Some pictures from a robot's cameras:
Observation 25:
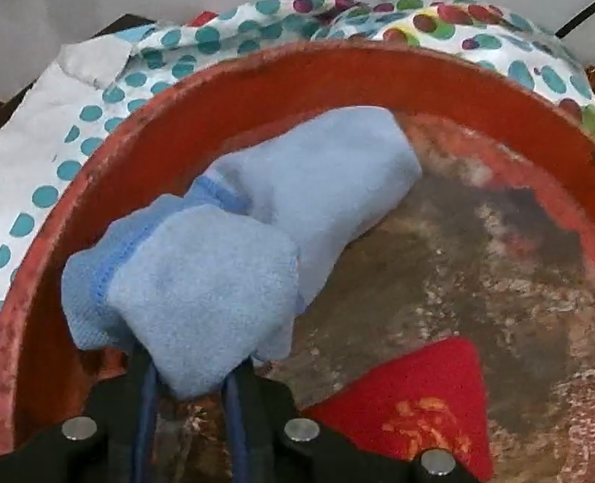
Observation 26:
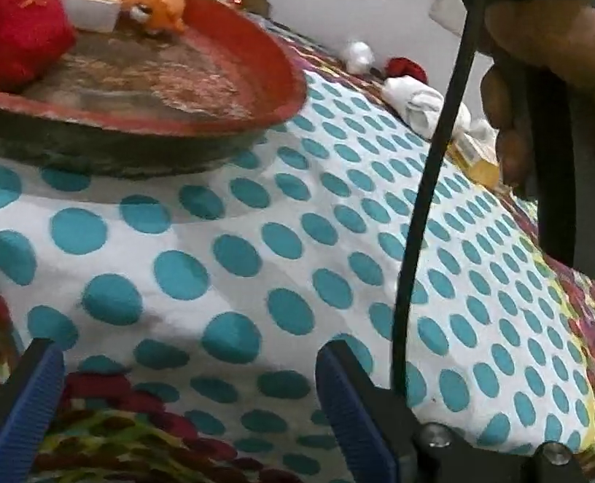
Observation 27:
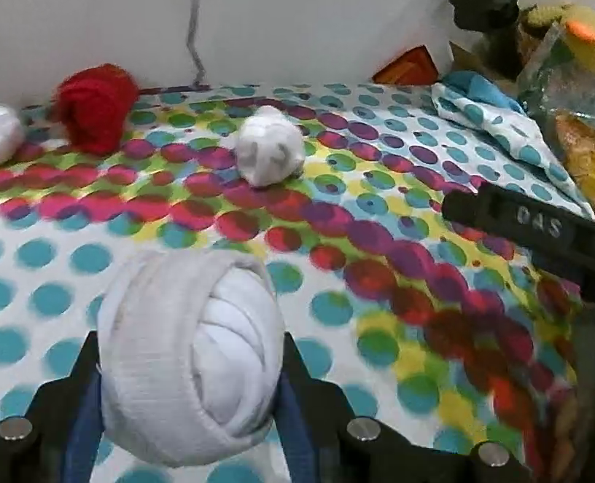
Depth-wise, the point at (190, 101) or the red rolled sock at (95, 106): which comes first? the red rolled sock at (95, 106)
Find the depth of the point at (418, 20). 18.2 in
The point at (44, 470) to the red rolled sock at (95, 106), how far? 11.2 in
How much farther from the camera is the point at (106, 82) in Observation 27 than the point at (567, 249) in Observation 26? 6.4 in
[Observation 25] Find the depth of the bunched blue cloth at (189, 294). 4.2 in
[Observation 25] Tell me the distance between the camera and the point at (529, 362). 7.1 in
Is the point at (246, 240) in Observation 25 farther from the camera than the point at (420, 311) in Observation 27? nope
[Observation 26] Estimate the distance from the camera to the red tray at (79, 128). 6.3 in
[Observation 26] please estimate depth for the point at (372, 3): 22.1 in
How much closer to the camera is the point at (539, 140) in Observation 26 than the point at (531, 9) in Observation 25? 7.8 in
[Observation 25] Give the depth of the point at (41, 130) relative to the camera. 14.8 in
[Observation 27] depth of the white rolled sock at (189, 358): 3.5 in
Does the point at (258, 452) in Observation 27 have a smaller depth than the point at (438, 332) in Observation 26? yep
